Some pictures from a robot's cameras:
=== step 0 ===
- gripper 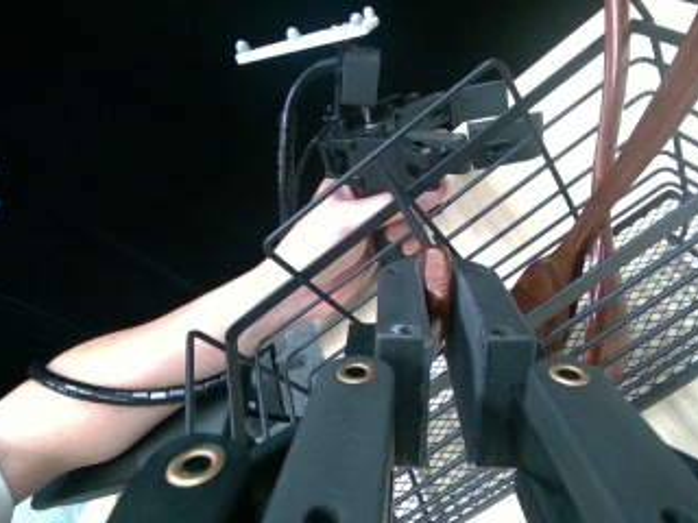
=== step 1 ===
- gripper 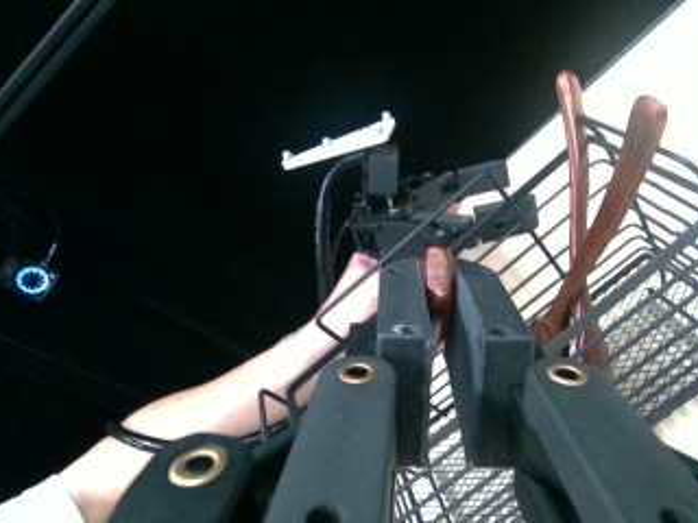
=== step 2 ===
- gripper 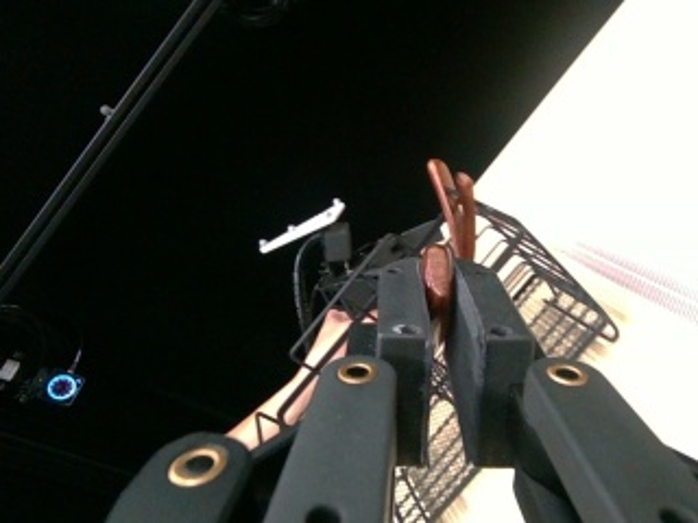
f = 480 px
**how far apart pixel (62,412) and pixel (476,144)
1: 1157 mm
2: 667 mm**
1

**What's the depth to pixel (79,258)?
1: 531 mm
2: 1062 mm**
2

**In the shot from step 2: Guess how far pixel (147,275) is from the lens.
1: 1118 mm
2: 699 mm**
1

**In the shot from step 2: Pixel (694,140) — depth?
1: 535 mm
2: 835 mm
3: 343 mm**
3

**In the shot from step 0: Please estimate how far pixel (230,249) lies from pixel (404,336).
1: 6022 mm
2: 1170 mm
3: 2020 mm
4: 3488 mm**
2

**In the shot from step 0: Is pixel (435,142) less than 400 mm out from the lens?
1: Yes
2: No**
1

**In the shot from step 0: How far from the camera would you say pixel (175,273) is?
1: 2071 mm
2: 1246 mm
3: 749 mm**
2

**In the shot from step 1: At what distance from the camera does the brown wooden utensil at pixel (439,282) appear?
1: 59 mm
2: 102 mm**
2

